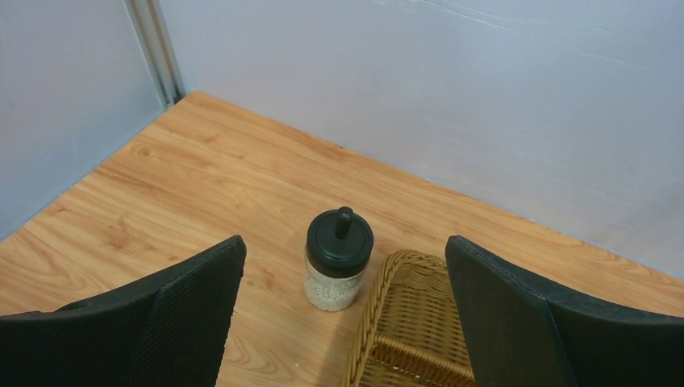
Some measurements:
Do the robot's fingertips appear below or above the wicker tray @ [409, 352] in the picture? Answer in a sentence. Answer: In the picture, the robot's fingertips are above the wicker tray @ [409, 352].
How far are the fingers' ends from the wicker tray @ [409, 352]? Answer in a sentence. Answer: From the fingertips, the distance to the wicker tray @ [409, 352] comes to 208 mm.
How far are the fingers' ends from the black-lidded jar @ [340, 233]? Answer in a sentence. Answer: From the fingertips, the distance to the black-lidded jar @ [340, 233] comes to 158 mm.
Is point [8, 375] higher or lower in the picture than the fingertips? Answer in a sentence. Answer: Point [8, 375] is lower in the picture.
